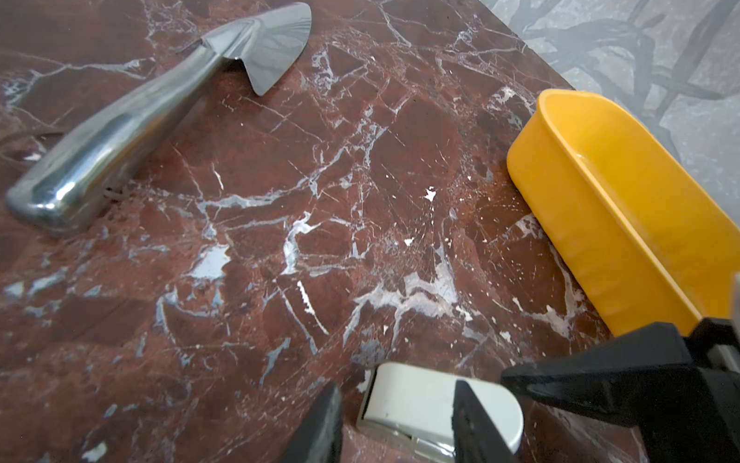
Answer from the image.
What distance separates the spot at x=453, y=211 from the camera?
It's 24.7 centimeters away.
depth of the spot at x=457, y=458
8.5 centimeters, roughly.
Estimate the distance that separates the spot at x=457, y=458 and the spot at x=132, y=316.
Estimated: 14.8 centimeters.
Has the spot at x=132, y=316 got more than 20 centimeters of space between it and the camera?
No
